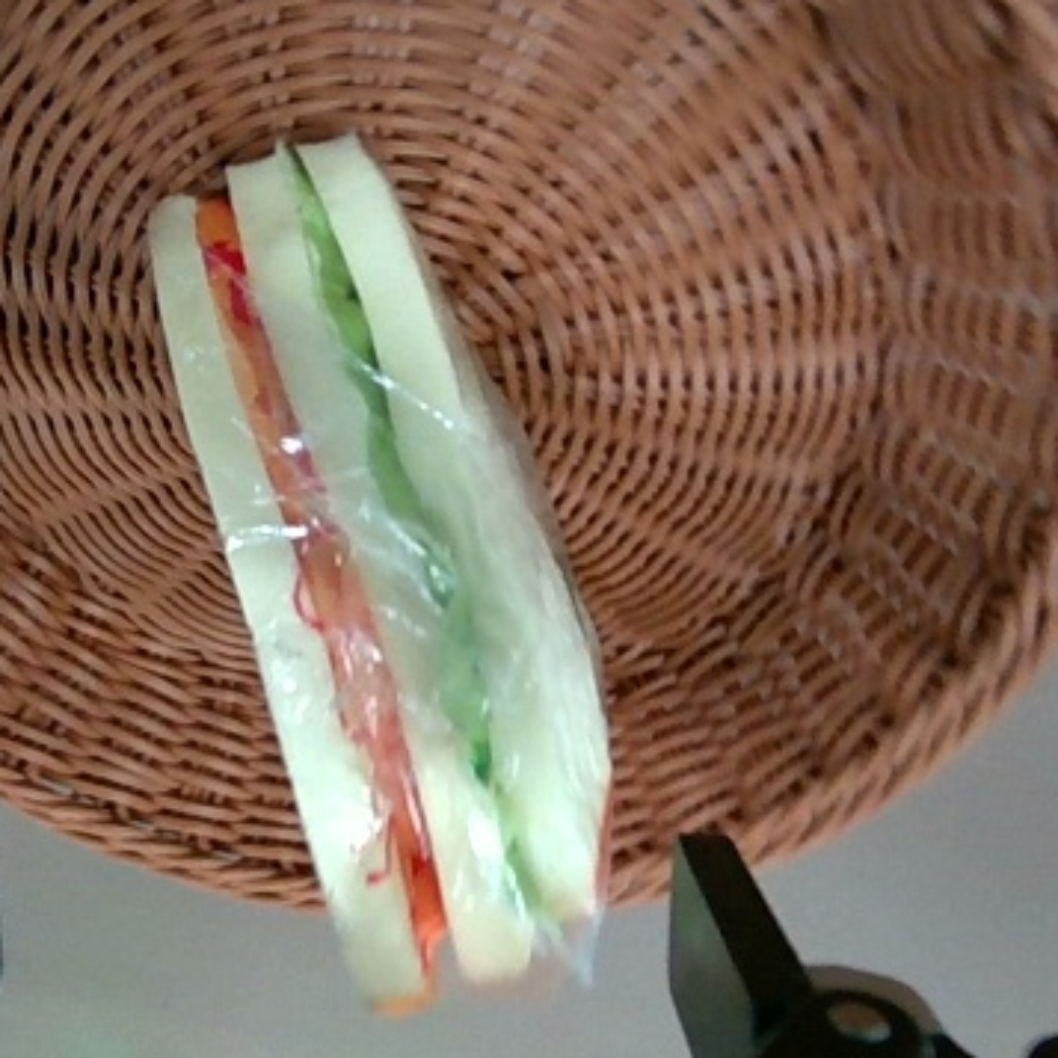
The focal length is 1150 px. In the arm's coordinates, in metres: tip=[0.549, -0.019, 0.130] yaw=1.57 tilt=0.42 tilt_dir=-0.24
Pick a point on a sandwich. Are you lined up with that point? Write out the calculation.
Sandwich: pixel (380, 591)
Spot straight below the gripper: (379, 668)
Offset right in the picture ≈ -0.001 m
Offset up in the picture ≈ 0.009 m
Picture right, in the arm's axes = (cos(yaw), sin(yaw)) = (cos(1.57), sin(1.57)) = (0.001, 1.000)
Picture up, in the arm's axes = (-sin(yaw), cos(yaw)) = (-1.000, 0.001)
Move = offset right × picture right + offset up × picture up = -0.001 × (0.001, 1.000) + 0.009 × (-1.000, 0.001) = (-0.009, -0.001) m
Goal = tip + move = (0.549, -0.019) + (-0.009, -0.001) = (0.540, -0.020) m
Distance to move = √((-0.009)² + (-0.001)²) = 0.009 m
Lined up (within 0.02 m)? 0.009 < 0.02, so yes
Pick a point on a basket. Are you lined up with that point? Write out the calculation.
Basket: pixel (825, 200)
Spot straight below the gripper: (379, 668)
Offset right in the picture ≈ 0.079 m
Offset up in the picture ≈ 0.056 m
Picture right, in the arm's axes = (cos(yaw), sin(yaw)) = (cos(1.57), sin(1.57)) = (0.001, 1.000)
Picture up, in the arm's axes = (-sin(yaw), cos(yaw)) = (-1.000, 0.001)
Move = offset right × picture right + offset up × picture up = 0.079 × (0.001, 1.000) + 0.056 × (-1.000, 0.001) = (-0.056, 0.079) m
Goal = tip + move = (0.549, -0.019) + (-0.056, 0.079) = (0.493, 0.060) m
Distance to move = √((-0.056)² + 0.079²) = 0.097 m
Lined up (within 0.02 m)? 0.097 ≥ 0.02, so no
